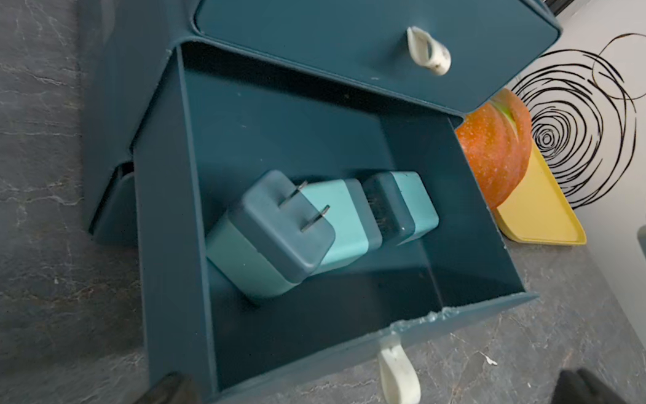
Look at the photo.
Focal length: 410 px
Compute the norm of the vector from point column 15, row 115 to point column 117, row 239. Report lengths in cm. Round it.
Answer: I get 9 cm.
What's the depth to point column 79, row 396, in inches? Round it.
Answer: Approximately 9 in.
